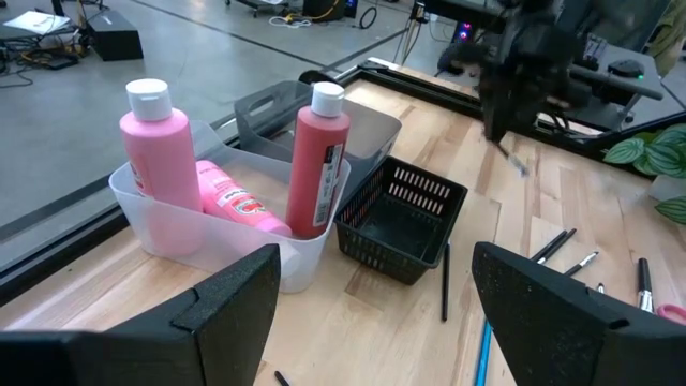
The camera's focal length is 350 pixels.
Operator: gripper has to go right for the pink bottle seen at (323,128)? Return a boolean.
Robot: false
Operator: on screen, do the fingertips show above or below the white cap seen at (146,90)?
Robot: below
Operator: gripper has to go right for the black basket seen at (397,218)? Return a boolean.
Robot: true
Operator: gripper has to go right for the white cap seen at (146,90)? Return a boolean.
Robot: false
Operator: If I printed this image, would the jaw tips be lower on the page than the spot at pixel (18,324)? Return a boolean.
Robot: false
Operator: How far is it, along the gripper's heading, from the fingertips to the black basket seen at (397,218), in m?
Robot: 0.312 m
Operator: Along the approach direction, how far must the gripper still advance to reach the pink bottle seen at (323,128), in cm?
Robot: 21.1 cm
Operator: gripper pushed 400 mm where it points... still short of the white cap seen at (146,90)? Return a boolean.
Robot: false
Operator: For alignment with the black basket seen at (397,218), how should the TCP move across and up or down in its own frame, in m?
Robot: right 0.054 m / down 0.123 m
